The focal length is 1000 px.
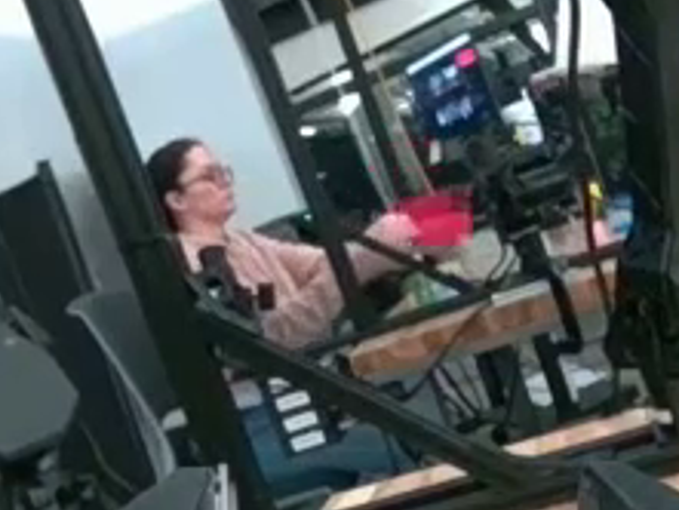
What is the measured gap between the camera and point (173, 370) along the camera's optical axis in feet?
2.62

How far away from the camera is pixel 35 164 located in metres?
3.75

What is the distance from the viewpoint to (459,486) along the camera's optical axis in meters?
0.81

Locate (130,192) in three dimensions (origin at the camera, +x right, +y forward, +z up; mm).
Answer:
(-164, 793, 48)

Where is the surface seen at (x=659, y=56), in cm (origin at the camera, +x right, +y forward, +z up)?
(20.2, 65.3, 12.4)

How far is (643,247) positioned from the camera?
0.71 metres

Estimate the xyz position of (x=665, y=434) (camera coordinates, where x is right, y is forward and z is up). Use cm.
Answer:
(24.4, 74.5, -13.5)

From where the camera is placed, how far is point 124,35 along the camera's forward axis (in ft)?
11.33

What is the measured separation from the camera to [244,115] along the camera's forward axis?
11.058ft

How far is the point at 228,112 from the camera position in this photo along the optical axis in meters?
3.38

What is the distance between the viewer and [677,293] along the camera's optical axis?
27.10 inches

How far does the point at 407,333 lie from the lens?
1.86 meters
